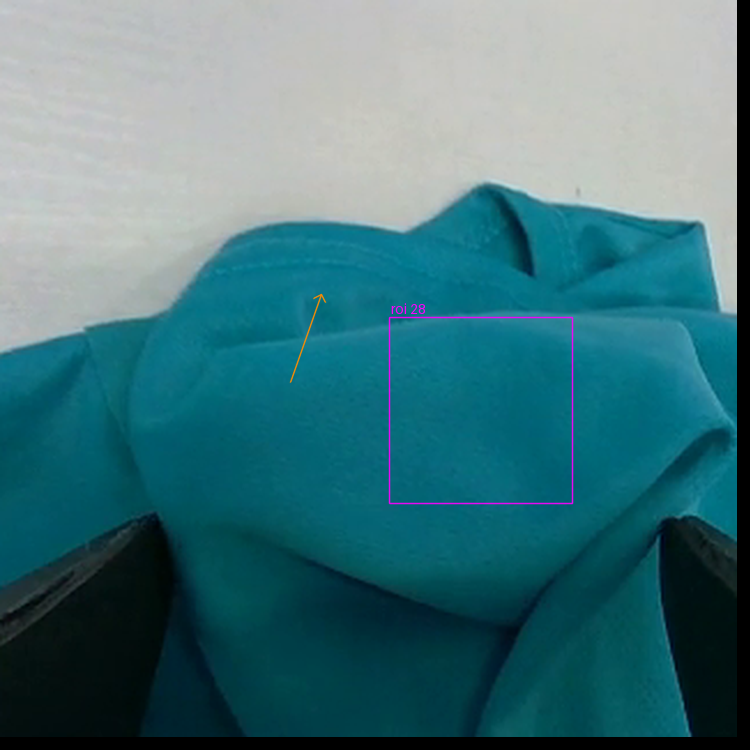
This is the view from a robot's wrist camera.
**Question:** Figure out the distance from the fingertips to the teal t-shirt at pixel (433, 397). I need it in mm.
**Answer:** 23 mm

